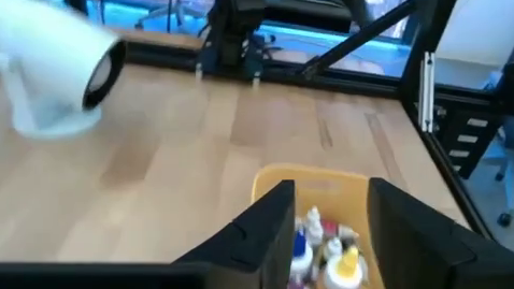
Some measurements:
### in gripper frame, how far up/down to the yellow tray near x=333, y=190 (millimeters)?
down: 136 millimeters

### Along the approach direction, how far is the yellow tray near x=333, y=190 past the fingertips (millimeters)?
251 millimeters

